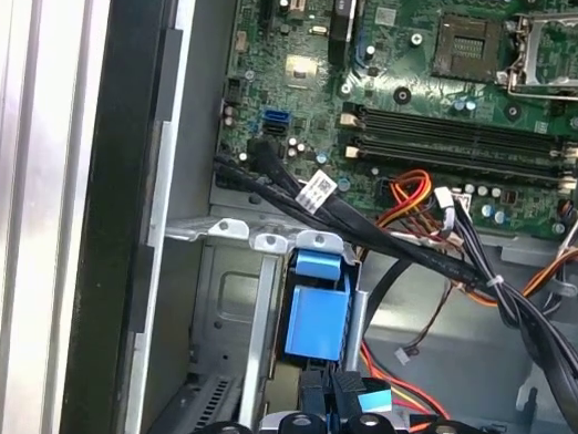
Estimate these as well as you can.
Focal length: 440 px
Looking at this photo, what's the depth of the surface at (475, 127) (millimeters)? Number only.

288

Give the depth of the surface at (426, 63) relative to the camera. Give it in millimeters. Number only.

295

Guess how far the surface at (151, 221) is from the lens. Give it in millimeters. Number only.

157

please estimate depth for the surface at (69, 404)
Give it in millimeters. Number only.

154

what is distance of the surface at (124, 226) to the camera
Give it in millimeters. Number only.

151

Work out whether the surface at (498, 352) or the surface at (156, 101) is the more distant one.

surface at (498, 352)

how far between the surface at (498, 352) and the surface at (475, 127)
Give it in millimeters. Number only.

164

